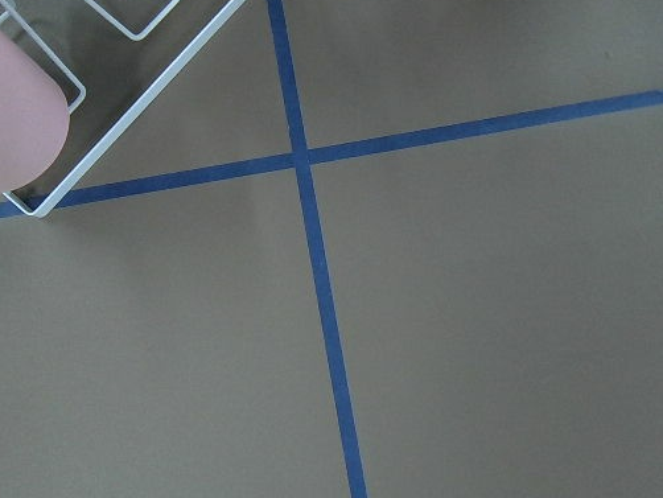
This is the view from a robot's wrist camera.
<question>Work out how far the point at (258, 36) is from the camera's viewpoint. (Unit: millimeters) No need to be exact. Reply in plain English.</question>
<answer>The distance from the camera to the point at (258, 36) comes out to 395 mm.</answer>
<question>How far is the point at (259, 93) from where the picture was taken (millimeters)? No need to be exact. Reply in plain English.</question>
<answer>In this image, the depth of the point at (259, 93) is roughly 393 mm.</answer>
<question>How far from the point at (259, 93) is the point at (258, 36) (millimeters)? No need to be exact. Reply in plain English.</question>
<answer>A straight line from the point at (258, 36) to the point at (259, 93) would be 37 mm long.</answer>
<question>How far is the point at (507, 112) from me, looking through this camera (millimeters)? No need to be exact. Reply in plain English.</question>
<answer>The point at (507, 112) appears at a camera distance of 395 mm.</answer>
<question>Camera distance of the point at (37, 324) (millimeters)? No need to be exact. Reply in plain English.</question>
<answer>The point at (37, 324) lies at roughly 382 mm from the camera.</answer>
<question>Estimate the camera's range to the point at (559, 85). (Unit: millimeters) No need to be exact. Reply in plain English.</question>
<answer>The distance from the camera to the point at (559, 85) comes out to 396 mm.</answer>
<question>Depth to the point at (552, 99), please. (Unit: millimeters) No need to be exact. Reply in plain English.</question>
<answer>The point at (552, 99) appears at a camera distance of 396 mm.</answer>
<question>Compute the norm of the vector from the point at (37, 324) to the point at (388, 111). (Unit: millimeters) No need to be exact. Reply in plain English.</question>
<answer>Taking depth into account, the point at (37, 324) and the point at (388, 111) are 260 mm apart.</answer>
